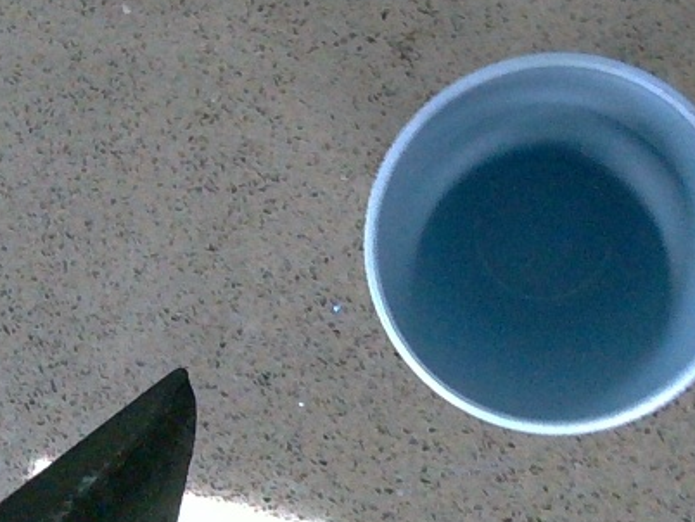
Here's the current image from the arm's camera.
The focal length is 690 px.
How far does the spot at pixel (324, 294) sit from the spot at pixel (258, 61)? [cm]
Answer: I get 8.9 cm.
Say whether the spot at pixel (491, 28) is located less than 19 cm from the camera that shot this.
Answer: No
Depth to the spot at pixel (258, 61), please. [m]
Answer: About 0.257 m.
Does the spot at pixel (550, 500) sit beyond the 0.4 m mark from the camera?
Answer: No
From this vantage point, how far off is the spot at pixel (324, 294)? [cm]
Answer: About 25.2 cm.
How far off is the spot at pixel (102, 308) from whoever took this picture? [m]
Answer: Looks like 0.274 m.
